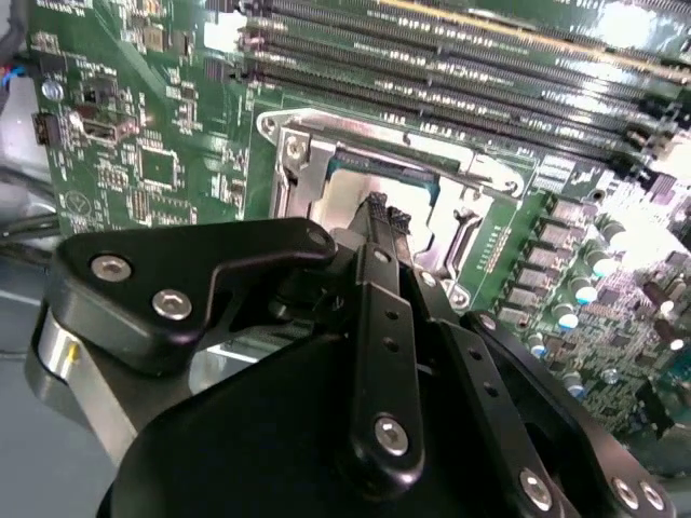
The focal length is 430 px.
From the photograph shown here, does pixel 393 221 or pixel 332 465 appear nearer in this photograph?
pixel 332 465

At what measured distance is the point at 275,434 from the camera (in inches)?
2.49

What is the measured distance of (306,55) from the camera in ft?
0.475

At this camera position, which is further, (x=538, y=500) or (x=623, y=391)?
(x=623, y=391)

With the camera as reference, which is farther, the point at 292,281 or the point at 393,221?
the point at 393,221

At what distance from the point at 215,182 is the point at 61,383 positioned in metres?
0.116

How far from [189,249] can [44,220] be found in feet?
0.586

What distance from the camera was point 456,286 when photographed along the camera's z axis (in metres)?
0.187

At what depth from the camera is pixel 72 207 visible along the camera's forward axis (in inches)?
7.77

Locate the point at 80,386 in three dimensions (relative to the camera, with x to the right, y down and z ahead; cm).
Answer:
(-4.4, 2.2, 7.1)

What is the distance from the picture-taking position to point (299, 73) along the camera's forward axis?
148 mm

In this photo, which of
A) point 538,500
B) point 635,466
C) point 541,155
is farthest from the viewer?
point 541,155

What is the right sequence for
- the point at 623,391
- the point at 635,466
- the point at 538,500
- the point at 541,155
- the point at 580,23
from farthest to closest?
the point at 623,391 > the point at 541,155 > the point at 580,23 > the point at 635,466 > the point at 538,500

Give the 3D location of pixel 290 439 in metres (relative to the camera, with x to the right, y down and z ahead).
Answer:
(-0.008, 0.027, 0.064)

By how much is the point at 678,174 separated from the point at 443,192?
0.074m

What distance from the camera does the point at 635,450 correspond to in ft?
0.718

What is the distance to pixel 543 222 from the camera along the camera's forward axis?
0.163m

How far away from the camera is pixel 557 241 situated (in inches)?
6.42

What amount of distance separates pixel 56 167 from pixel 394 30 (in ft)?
0.511

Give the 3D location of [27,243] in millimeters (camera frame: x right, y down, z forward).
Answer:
(-176, -8, 236)

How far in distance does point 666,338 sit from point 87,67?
0.256 meters

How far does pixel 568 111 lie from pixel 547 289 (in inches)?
2.96

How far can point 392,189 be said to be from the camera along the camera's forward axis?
16.1 centimetres
